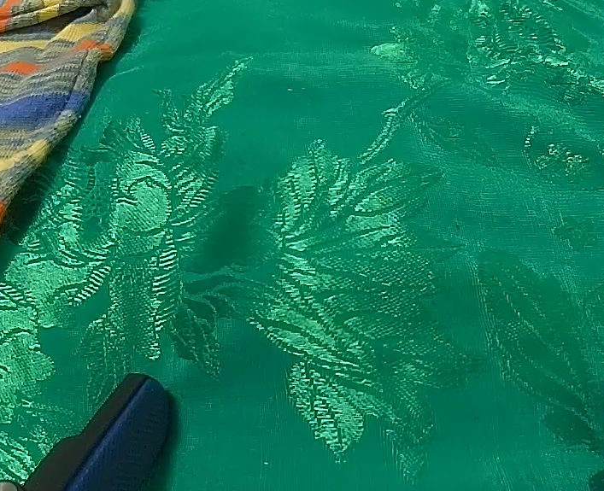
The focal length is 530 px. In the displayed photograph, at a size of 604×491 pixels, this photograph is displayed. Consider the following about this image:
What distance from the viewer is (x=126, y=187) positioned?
141mm

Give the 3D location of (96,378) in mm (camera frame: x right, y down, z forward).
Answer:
(-48, 30, 111)

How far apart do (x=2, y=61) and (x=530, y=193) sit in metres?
0.209

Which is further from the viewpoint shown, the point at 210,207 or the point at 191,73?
the point at 191,73

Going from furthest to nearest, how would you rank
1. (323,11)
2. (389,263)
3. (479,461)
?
(323,11)
(389,263)
(479,461)

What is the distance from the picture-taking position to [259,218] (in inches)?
5.08

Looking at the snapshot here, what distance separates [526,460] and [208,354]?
7.0 cm

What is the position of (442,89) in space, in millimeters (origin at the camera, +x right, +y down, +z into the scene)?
(42, -47, 149)

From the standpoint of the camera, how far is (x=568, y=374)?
3.90 inches

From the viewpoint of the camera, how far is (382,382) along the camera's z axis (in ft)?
0.340

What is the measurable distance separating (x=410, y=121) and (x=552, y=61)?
0.060m

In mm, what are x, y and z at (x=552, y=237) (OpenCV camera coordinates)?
(61, -2, 117)

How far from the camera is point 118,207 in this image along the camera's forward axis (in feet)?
0.450

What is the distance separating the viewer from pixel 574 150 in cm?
13.0

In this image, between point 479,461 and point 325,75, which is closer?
point 479,461

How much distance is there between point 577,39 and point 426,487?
0.523ft

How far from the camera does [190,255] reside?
0.411 feet

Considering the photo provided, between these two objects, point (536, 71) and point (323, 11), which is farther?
point (323, 11)

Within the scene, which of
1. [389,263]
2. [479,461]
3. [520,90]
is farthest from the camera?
[520,90]

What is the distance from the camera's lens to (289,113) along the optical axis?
14.8 centimetres

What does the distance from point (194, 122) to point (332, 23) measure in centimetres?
6.4

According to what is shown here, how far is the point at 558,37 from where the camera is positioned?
6.35 inches

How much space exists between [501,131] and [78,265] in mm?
121
